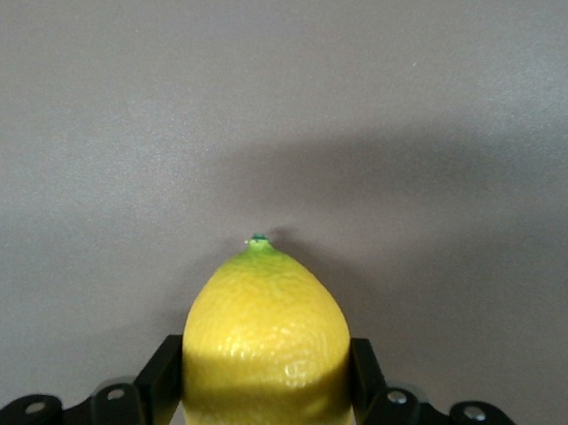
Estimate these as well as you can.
If you stretched a string from point [143, 356] straight to point [468, 49], how long would it be in cm? Number only.
19.9

What's the straight distance from point [136, 192] over to the lemon seen at [265, 347] in cm? Number only.
9.5

Kindly provide the distance between point [116, 338] and point [144, 252]. [cm] Number only.
4.3

Need depth of the lemon seen at [265, 347] from the camera. [cm] Number only.
12.3

how about point [90, 125], is it farther than 30 centimetres from the camera
No

Would you say point [468, 49] sits under 26 centimetres away from the camera?
Yes

